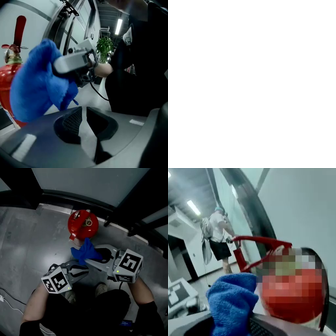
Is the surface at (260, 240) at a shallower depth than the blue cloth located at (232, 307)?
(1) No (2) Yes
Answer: 1
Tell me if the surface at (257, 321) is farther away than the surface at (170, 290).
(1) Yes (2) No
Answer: 2
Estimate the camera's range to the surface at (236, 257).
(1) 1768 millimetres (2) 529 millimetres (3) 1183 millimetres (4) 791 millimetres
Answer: 1
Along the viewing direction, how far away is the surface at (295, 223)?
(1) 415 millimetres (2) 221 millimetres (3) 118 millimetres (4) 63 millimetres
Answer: 1
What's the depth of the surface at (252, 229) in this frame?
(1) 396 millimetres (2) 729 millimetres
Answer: 2
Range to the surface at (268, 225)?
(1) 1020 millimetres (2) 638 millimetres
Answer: 2
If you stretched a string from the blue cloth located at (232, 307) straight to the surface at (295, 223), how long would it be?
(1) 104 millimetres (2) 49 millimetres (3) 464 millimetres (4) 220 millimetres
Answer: 3
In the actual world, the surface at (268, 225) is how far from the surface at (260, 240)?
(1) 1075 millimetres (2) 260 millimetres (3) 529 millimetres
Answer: 3
